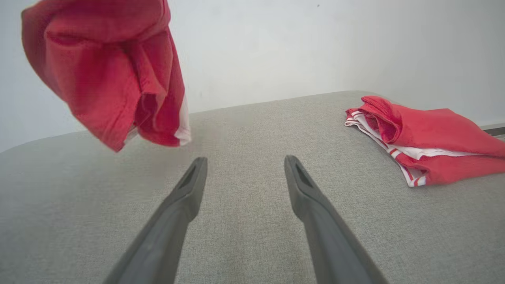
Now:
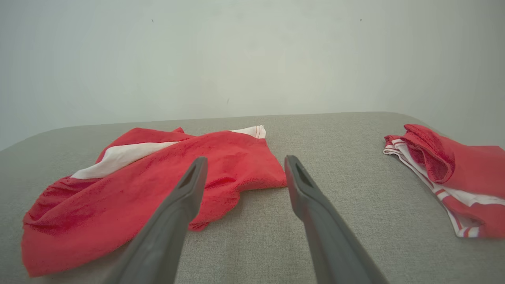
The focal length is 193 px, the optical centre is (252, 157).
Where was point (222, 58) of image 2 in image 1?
[189, 54]
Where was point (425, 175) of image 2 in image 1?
[380, 138]
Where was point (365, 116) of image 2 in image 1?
[330, 96]
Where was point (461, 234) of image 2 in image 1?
[411, 184]
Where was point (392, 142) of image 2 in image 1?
[351, 114]
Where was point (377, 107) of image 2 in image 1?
[344, 88]
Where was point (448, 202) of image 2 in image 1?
[400, 158]
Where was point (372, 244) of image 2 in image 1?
[334, 202]
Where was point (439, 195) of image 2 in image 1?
[393, 154]
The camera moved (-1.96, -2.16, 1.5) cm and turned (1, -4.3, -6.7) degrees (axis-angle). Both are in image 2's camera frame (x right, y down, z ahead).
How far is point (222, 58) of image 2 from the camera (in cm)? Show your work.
In image 1: (189, 54)
Lens distortion: small
Corrected for the turn = (189, 54) rotated by (-1, 4.3, 6.7) degrees = (217, 55)
Disparity in x = 217 - 222 = -5 px, too small to triangulate
Depth by eye ≈ 58.7 cm
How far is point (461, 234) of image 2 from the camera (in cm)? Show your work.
In image 1: (411, 184)
Lens distortion: too large to triangulate
Depth by eye ≈ 17.9 cm
